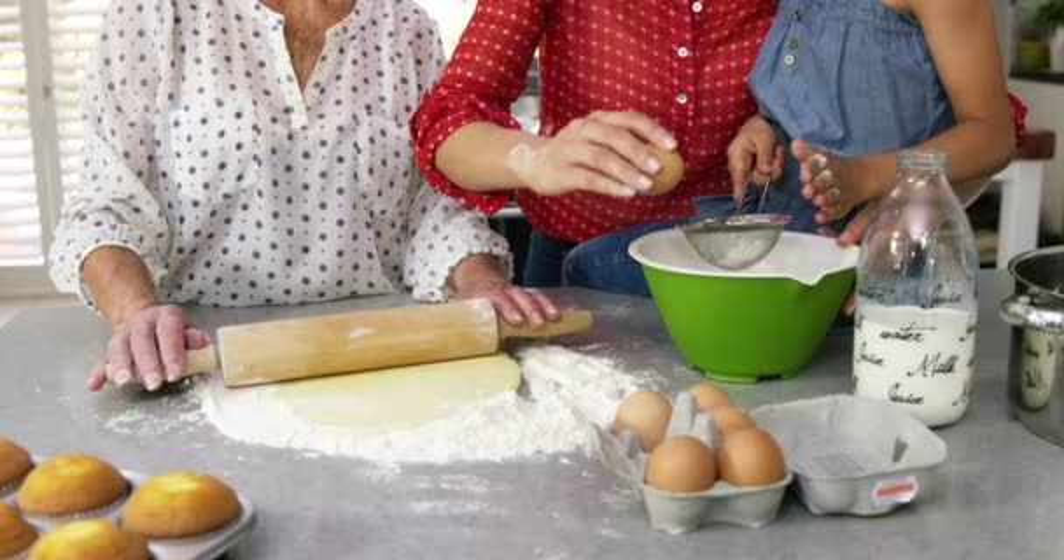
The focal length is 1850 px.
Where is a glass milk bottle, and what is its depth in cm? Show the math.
Pixel: (917, 294)
Opposite edges: (917, 417), (921, 151)
Span in the image = √((921 − 917)² + (417 − 151)²) = 266 px
True span ≈ 24.1 cm
Distance = focal length × true span ÷ span in the image = 1850 × 24.1 ÷ 266 = 167.6 cm
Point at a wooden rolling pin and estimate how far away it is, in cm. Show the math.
Pixel: (366, 342)
Opposite edges: (188, 359), (590, 317)
Span in the image = √((590 − 188)² + (359 − 317)²) = 404 px
True span ≈ 40.9 cm
Distance = focal length × true span ÷ span in the image = 1850 × 40.9 ÷ 404 = 187.3 cm
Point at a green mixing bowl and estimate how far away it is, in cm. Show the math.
Pixel: (748, 303)
Opposite edges: (655, 301), (840, 305)
Span in the image = √((840 − 655)² + (305 − 301)²) = 185 px
True span ≈ 18.2 cm
Distance = focal length × true span ÷ span in the image = 1850 × 18.2 ÷ 185 = 182.0 cm
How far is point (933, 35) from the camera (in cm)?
190.0
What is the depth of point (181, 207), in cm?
219.0
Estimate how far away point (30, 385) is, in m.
1.874
